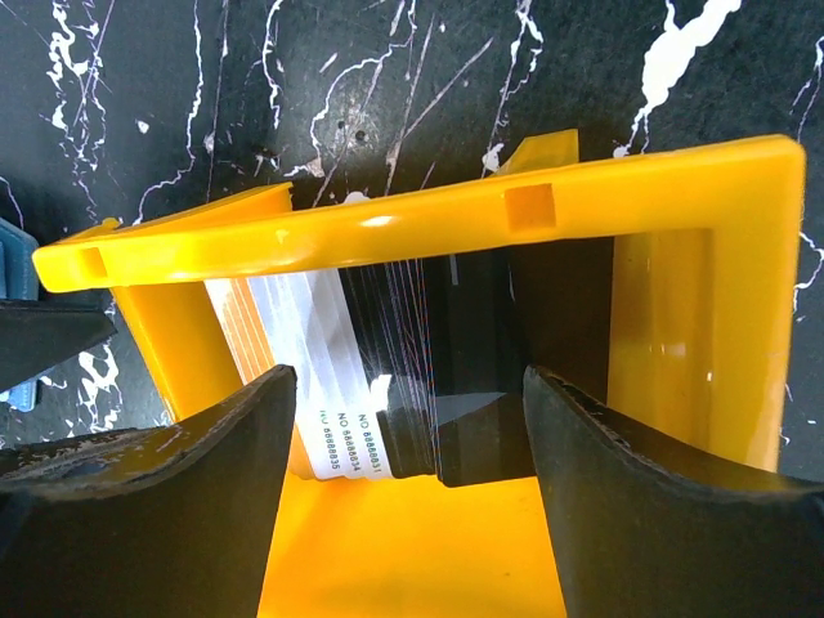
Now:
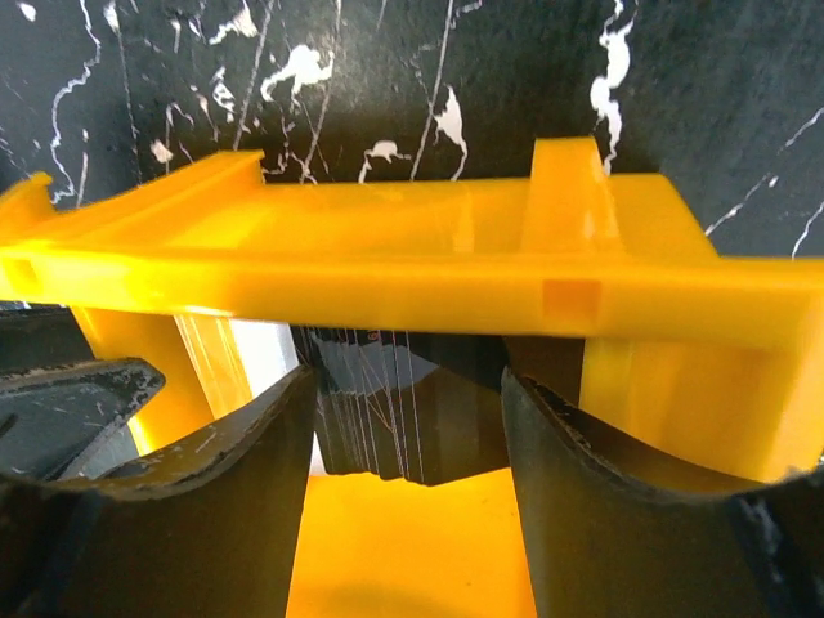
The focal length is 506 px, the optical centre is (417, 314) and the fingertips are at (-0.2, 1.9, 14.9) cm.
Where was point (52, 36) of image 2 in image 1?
[156, 146]
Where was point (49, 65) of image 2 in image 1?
[148, 166]
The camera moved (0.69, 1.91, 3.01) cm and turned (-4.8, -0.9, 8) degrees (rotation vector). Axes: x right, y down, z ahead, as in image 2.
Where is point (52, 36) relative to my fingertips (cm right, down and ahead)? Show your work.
In image 1: (156, 146)
Lens distortion: small
With the camera's turn undone = (156, 146) rotated by (4.8, 0.9, -8) degrees = (134, 138)
Disparity in y = 138 - 36 = 102 px
Pixels from centre = 138 - 314 = -176 px
Depth = (focal length × move down - pixels from centre × move ahead) / disparity = (506 × 1.91 - (-176) × 3.01) / 102 = (966.46 - (-529.76)) / 102 = 1496.22 / 102 = 14.7 cm
Right of the camera ≈ -10.7 cm
Down from the camera ≈ -8.2 cm
Offset = (right, down, depth) - fingertips = (-10.7, -8.2, 14.7) - (-0.2, 1.9, 14.9) = (-10.5, -10.1, -0.2) cm
If I closed now, would that point be between the fingertips? no
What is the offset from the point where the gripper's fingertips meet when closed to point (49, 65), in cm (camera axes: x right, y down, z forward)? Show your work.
In image 1: (148, 166)
Lens distortion: small
With the camera's turn undone = (148, 166) rotated by (4.8, 0.9, -8) degrees = (130, 160)
Disparity in y = 160 - 65 = 95 px
Pixels from centre = 160 - 314 = -154 px
Depth = (focal length × move down - pixels from centre × move ahead) / disparity = (506 × 1.91 - (-154) × 3.01) / 95 = (966.46 - (-463.54)) / 95 = 1430 / 95 = 15.1 cm
Right of the camera ≈ -11.1 cm
Down from the camera ≈ -7.6 cm
Offset = (right, down, depth) - fingertips = (-11.1, -7.6, 15.1) - (-0.2, 1.9, 14.9) = (-10.9, -9.5, 0.2) cm
If I closed now, would that point be between the fingertips? no
